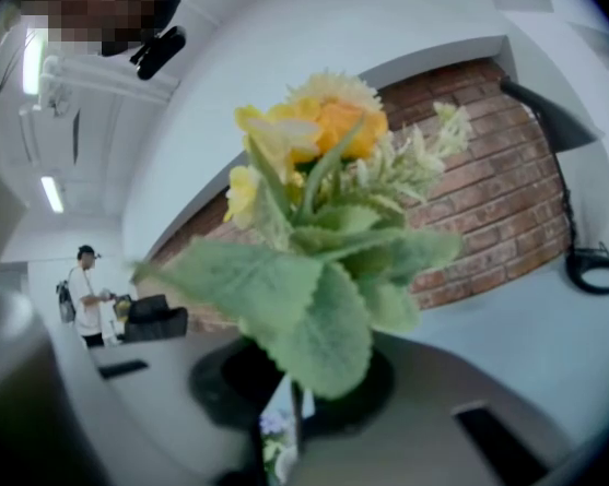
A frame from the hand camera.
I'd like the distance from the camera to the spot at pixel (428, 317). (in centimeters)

36.7 centimeters.

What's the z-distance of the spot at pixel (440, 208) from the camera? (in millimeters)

373 millimeters.

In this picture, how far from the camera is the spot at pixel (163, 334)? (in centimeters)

78.2 centimeters.

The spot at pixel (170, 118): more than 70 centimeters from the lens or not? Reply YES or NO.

YES.

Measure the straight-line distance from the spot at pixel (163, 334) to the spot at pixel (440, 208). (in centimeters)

150.5 centimeters.

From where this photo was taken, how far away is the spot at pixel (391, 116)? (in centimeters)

39.7 centimeters.

